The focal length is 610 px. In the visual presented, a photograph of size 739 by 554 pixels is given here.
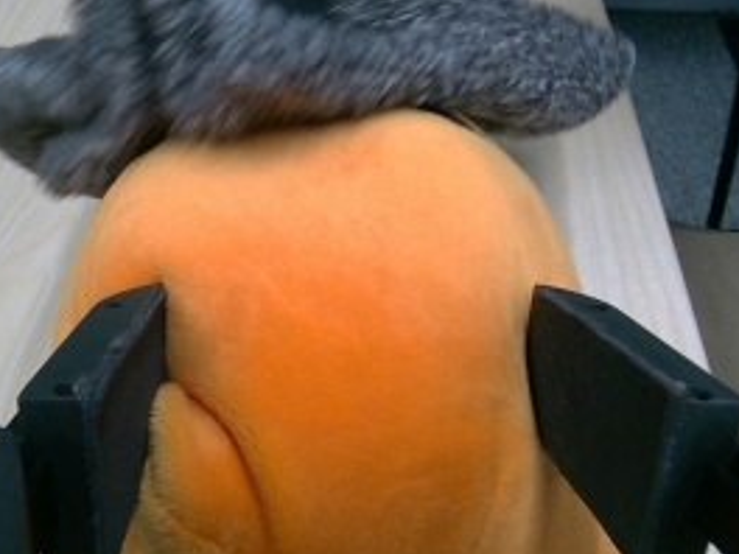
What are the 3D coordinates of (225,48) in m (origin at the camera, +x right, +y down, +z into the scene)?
(-0.027, -0.042, 0.110)

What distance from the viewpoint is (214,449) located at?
0.284ft

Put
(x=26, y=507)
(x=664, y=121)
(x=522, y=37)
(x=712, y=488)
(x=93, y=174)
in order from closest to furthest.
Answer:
(x=26, y=507) → (x=712, y=488) → (x=93, y=174) → (x=522, y=37) → (x=664, y=121)

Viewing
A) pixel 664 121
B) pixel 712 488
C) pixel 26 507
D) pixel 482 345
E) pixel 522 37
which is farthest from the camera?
pixel 664 121

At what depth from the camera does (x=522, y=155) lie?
252 millimetres

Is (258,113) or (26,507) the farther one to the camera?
(258,113)

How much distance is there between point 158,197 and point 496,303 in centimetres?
5.7

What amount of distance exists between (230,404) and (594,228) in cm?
17.6

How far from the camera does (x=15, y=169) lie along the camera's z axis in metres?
0.267

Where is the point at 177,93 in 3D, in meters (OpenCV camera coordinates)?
(-0.037, -0.035, 0.114)

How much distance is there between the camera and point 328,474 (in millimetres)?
87

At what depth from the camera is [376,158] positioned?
4.02 inches

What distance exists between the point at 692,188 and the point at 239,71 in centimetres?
116.1

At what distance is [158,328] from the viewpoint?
89 mm

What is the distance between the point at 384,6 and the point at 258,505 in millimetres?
109

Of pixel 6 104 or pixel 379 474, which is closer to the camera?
pixel 379 474

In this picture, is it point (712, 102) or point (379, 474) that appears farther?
point (712, 102)

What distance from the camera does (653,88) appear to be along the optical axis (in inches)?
50.07

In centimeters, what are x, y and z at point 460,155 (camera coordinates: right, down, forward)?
(1.6, -2.1, 11.0)

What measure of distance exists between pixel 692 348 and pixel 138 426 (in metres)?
0.176

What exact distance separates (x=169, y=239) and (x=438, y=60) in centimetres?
7.5

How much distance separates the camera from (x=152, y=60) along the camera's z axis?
0.372 feet

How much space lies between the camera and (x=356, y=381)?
0.292 ft
